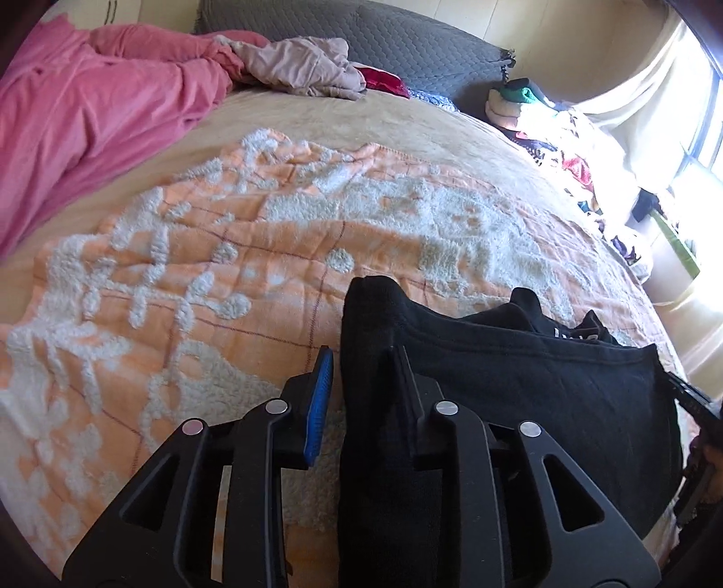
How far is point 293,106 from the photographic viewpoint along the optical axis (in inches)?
22.27

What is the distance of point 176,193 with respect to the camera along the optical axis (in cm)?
20.0

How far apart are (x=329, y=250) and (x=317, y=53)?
33.41 inches

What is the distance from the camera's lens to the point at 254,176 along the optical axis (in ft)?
0.815

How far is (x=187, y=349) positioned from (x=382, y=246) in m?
0.157

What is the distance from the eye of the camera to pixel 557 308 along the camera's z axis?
0.247 metres

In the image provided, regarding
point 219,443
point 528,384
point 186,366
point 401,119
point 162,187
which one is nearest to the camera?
point 219,443

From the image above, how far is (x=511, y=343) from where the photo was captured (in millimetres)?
160

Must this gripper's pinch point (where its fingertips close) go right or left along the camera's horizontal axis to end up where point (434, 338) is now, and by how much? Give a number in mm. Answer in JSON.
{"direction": "right", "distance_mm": 41}

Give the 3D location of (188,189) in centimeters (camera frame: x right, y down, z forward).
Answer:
(-15.7, -8.9, 20.7)

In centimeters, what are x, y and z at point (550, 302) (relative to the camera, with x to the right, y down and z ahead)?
(20.4, 1.6, 24.9)

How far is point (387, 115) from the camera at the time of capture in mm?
697

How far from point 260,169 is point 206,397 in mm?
231

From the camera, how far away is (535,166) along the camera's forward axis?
0.846m

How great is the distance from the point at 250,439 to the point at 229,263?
135mm

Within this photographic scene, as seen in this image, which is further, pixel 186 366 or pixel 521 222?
pixel 521 222

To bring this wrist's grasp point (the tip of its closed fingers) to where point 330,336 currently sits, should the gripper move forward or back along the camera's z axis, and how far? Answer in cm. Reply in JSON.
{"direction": "forward", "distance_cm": 2.8}

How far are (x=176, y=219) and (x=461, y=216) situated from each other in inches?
11.84

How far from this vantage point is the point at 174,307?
13.5 cm

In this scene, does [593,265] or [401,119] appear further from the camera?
[401,119]

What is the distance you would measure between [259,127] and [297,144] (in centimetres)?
18.6

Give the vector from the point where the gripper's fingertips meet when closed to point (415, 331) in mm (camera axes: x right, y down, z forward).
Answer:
(29, -12, 15)

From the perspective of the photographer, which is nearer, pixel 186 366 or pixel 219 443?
pixel 219 443

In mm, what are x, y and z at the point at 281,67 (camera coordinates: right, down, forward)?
(-240, -665, 620)

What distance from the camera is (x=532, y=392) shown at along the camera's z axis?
13.8cm

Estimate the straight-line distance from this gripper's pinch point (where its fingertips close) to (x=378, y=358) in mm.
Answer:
12

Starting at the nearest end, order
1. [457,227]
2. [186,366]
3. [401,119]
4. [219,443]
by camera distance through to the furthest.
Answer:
[219,443], [186,366], [457,227], [401,119]
